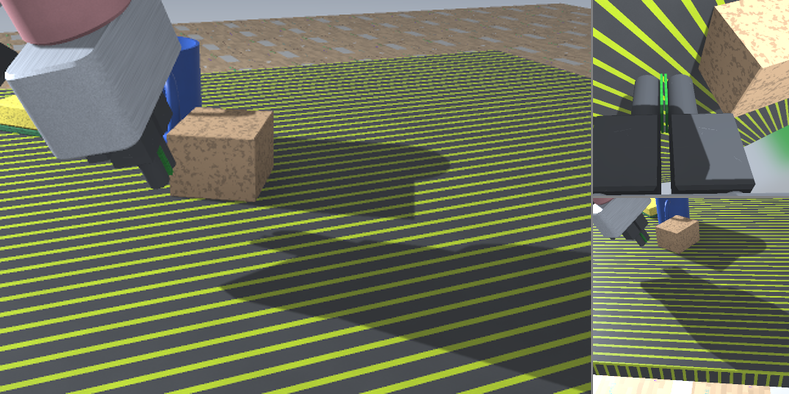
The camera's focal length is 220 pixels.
Question: the box near x=772, y=48 further than 30 centimetres from cam
Answer: No

Question: Please report the distance between the lens and pixel x=644, y=29.
Answer: It's 12.4 centimetres away.

Question: What distance is there between pixel x=775, y=76 and the box near x=772, y=48?
Answer: It's about 1.9 centimetres.

Question: what depth is pixel x=650, y=189 at
Answer: 6.8 centimetres or so.

Question: Can you measure pixel x=663, y=29 to pixel x=758, y=41?
Answer: I get 5.5 centimetres.

